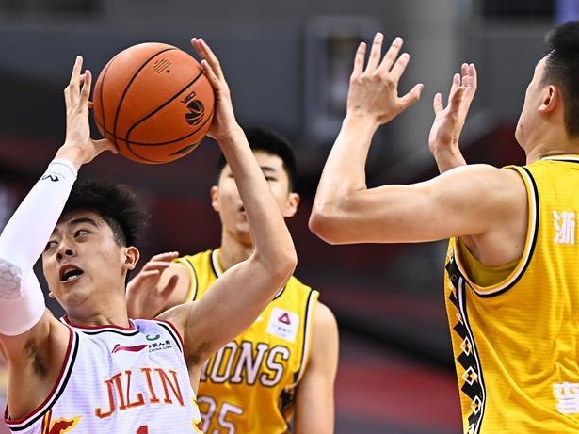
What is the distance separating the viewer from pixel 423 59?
1182 inches

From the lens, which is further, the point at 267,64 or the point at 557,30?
the point at 267,64

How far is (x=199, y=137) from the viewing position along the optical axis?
7.84 m

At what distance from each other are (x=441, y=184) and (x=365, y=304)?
2238 cm

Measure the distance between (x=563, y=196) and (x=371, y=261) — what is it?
23.7 metres

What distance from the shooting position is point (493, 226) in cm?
701

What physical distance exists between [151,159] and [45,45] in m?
22.7

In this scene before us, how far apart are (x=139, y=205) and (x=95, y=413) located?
1248mm

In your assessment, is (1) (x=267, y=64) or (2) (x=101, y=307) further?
(1) (x=267, y=64)

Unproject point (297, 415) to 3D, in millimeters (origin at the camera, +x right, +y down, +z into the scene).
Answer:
(36, 837, 10182)

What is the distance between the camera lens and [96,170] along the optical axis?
30437 mm

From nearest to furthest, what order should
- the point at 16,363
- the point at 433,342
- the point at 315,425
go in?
the point at 16,363 → the point at 315,425 → the point at 433,342

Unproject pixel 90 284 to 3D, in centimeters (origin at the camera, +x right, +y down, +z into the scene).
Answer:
(-60, 21, 733)

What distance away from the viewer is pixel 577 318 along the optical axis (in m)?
7.12

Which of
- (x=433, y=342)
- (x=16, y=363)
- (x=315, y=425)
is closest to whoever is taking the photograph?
(x=16, y=363)

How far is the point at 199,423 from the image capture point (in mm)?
7434

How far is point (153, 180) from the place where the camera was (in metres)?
30.7

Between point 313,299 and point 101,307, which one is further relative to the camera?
point 313,299

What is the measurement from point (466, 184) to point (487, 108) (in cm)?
2359

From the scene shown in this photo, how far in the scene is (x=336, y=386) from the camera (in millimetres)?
26773

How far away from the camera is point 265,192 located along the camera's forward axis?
761cm

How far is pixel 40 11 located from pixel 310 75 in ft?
12.1

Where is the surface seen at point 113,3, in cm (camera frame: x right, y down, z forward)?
(-224, -272, 3080)
